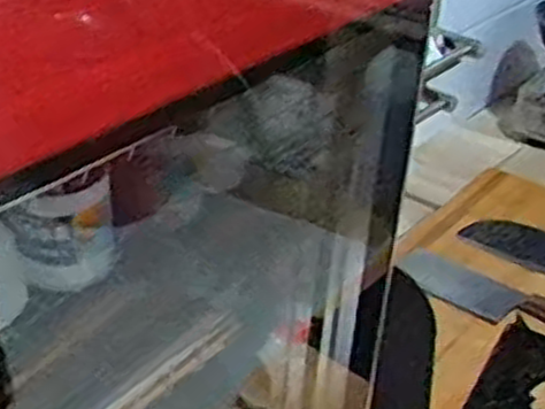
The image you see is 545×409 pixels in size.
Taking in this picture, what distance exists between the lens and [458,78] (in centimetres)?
167.5

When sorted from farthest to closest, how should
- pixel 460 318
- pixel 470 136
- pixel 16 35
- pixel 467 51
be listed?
pixel 470 136
pixel 467 51
pixel 460 318
pixel 16 35

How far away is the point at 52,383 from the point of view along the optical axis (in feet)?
2.17

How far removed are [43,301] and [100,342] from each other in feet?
0.17

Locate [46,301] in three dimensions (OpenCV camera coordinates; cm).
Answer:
(-16.5, 7.1, 65.7)

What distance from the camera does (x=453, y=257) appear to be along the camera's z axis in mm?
1205

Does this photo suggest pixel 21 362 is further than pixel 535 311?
No

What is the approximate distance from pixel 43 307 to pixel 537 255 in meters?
0.79

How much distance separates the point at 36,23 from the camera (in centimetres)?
28.9

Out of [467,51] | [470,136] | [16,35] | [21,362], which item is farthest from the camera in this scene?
[470,136]

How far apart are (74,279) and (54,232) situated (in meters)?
0.04

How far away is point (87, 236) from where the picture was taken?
0.64 metres

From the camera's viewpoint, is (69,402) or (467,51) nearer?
(69,402)

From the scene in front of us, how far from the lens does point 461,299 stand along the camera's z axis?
3.887 ft

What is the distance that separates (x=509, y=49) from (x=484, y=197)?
1.334 feet

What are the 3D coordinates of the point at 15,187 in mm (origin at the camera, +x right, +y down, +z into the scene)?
(-89, -6, 313)

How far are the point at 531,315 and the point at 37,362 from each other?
2.256ft

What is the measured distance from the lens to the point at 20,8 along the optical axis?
0.28 metres

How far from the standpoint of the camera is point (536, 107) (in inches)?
61.96

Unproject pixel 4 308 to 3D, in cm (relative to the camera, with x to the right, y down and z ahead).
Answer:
(-19.4, 7.5, 65.1)

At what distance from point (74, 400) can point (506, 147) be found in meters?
1.06

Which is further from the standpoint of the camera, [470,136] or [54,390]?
[470,136]

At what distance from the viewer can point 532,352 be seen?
103.2 cm
